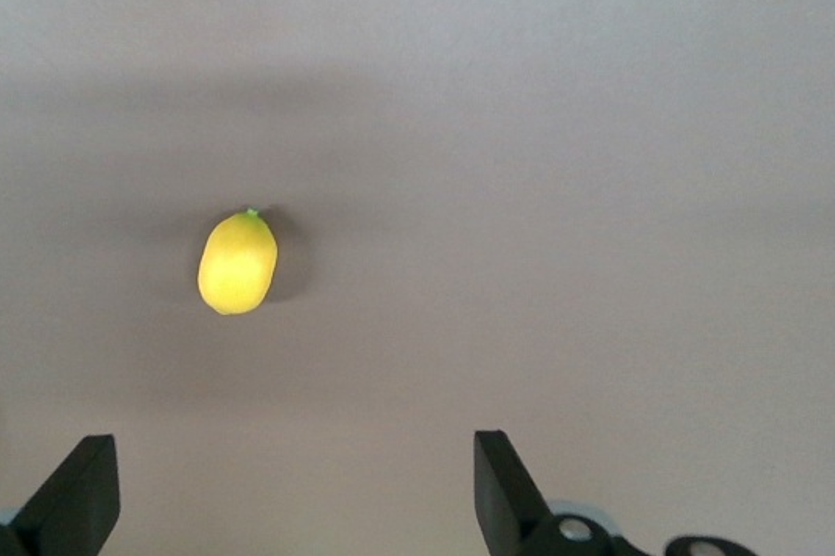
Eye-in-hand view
What's the overall length of the yellow lemon, in mm?
Answer:
89
What would you say the width of the yellow lemon is, in mm?
Answer:
57
